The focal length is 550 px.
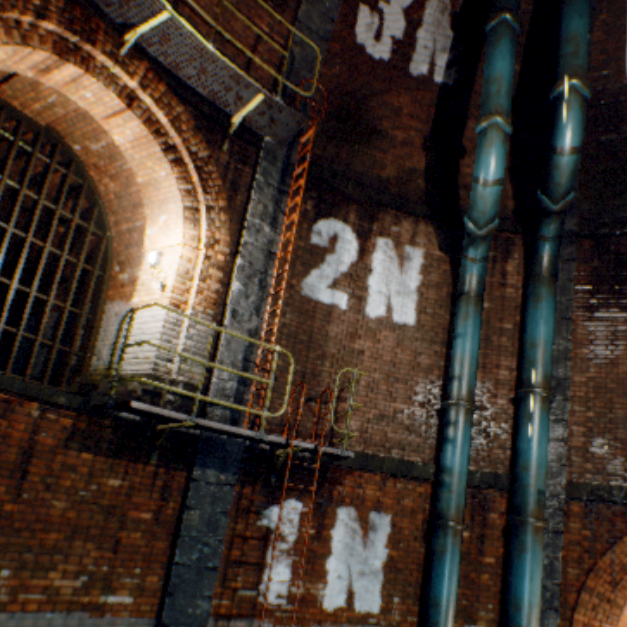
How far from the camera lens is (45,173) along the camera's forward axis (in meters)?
10.6

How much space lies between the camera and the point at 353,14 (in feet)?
36.6

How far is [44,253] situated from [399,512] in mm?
7469

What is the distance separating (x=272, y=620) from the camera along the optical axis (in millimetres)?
7934

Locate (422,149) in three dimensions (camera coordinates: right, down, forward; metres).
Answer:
(2.22, -3.19, 11.36)

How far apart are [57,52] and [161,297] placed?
326 cm

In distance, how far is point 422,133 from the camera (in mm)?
11395

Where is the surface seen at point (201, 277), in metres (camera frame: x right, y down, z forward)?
(-1.65, -0.49, 8.80)

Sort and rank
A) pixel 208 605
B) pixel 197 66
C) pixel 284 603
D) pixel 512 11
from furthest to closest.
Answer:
pixel 512 11 > pixel 197 66 > pixel 284 603 > pixel 208 605

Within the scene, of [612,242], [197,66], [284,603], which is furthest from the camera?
[612,242]

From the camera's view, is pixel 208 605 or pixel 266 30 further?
pixel 266 30

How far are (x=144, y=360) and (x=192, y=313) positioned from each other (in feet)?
3.19

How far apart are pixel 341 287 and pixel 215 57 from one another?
3.90 metres

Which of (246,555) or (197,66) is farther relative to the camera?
(197,66)

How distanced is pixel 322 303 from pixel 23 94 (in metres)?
5.64

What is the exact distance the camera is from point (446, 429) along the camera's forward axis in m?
8.99

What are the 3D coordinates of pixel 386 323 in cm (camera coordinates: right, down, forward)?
(136, 23, 1004)

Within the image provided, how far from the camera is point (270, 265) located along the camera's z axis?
9424 millimetres

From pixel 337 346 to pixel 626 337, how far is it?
517 cm

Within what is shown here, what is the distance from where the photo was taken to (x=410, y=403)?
9.57 meters

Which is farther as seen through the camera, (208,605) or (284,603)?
(284,603)

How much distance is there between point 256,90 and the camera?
9.09m

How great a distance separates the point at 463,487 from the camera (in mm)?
8503
